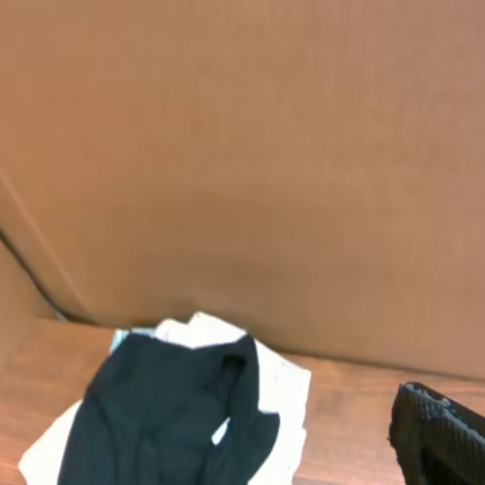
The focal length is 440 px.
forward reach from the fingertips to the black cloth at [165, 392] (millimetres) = 301
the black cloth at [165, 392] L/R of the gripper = left
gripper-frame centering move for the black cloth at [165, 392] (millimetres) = left 24 / down 299
